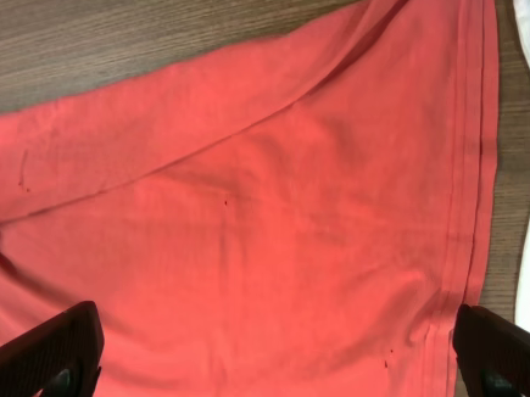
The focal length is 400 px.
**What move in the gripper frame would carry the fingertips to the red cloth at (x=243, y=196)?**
Left by 3.2 centimetres, then down by 5.7 centimetres, then forward by 17.6 centimetres.

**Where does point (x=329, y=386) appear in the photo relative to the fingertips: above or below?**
Below.

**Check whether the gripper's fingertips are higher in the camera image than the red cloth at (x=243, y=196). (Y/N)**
N.

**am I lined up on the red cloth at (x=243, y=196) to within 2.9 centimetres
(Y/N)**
N.

